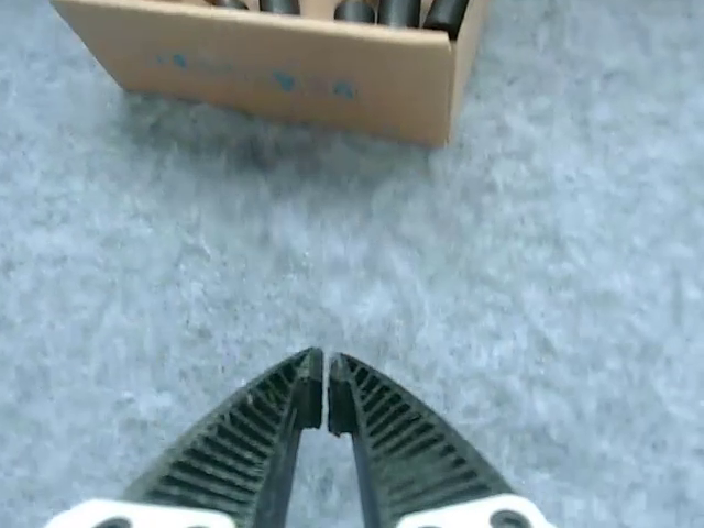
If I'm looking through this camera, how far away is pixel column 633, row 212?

17.2cm.

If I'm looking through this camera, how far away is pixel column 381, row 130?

19.5cm.

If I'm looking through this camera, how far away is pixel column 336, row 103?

18.8cm.

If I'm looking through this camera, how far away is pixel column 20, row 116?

22.9cm.

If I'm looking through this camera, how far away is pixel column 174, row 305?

18.0cm.

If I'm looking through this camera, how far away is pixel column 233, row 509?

7.6cm.

